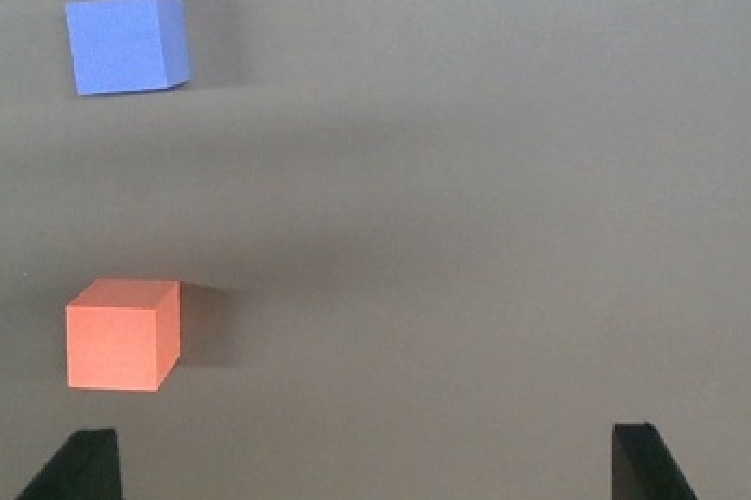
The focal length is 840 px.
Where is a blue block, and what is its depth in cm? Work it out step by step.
Position in the image: (126, 37)
Edges: (72, 49), (187, 40)
Span in the image = sqrt((187 - 72)^2 + (49 - 40)^2) = 115 px
Real span: about 7.4 cm
Distance = focal length * real span / span in the image = 840 * 7.4 / 115 = 54.1 cm
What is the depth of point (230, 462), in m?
0.65
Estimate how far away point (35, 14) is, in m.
0.59
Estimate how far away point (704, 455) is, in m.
0.65
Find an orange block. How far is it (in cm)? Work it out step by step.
Position in the image: (122, 319)
Edges: (67, 332), (177, 336)
Span in the image = sqrt((177 - 67)^2 + (336 - 332)^2) = 110 px
Real span: about 7.4 cm
Distance = focal length * real span / span in the image = 840 * 7.4 / 110 = 56.5 cm
